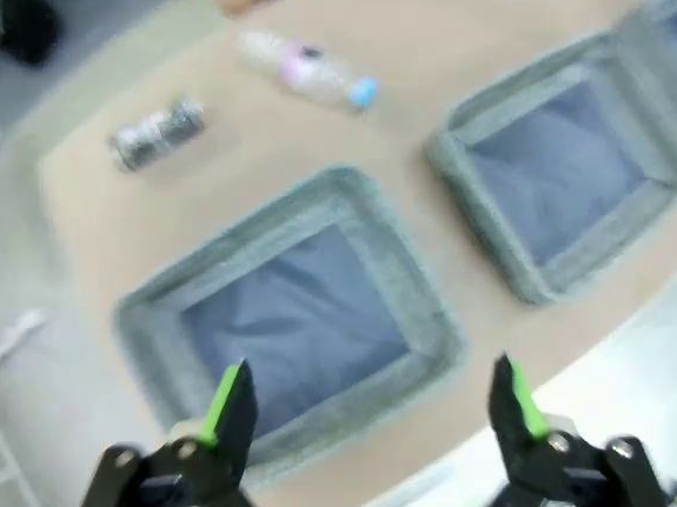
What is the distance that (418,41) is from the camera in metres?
0.485

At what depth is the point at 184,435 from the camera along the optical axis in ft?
0.326

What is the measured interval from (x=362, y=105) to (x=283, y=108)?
0.317ft

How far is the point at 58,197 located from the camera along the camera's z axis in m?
0.489

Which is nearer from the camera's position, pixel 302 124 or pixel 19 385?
pixel 302 124

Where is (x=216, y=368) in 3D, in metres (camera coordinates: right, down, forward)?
(-0.134, 0.125, 0.440)

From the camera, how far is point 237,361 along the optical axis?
44.1cm

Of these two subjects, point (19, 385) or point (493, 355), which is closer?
point (493, 355)

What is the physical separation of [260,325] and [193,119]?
9.62 inches

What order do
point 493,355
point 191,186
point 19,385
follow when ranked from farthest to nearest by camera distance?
1. point 19,385
2. point 191,186
3. point 493,355

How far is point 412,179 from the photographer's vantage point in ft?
1.518

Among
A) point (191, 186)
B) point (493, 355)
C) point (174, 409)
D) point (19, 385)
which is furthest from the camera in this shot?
point (19, 385)

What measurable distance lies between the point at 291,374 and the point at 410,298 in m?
0.149

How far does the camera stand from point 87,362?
1.353 metres

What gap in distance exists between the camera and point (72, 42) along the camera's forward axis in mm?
1512

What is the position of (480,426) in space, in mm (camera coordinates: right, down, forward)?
(156, 190, 425)

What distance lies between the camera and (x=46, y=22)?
139.8 cm

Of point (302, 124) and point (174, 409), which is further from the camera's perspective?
point (302, 124)

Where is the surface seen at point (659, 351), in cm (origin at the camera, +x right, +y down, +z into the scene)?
(53.6, 16.1, 55.6)

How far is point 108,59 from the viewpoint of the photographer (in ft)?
4.856

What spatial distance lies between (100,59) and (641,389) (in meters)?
2.059

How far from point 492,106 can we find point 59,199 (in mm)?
564

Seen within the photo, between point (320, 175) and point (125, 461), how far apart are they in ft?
1.073
